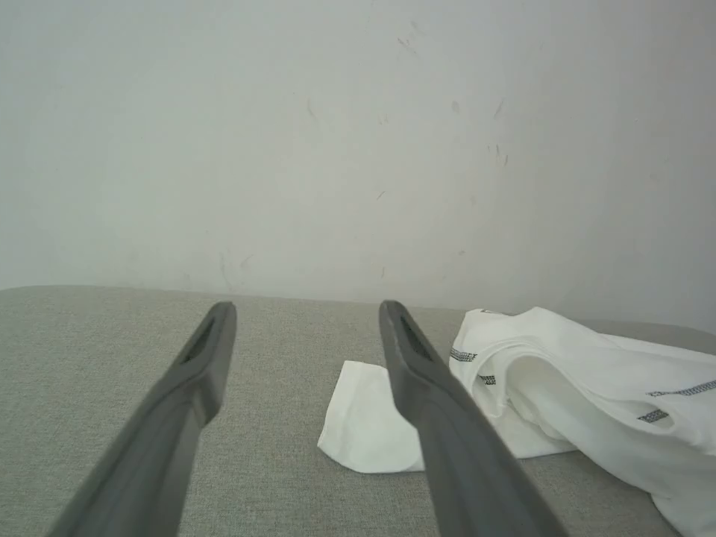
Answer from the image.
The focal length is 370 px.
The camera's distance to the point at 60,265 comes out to 523 mm.
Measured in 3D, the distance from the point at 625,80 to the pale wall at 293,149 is 483 mm.
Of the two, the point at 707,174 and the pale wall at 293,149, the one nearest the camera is the pale wall at 293,149.
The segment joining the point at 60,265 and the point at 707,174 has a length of 1058 mm.
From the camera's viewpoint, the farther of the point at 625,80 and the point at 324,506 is the point at 625,80.
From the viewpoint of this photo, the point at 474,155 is 553 mm away.
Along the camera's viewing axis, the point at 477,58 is 492 mm out.
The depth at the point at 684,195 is 642 mm.
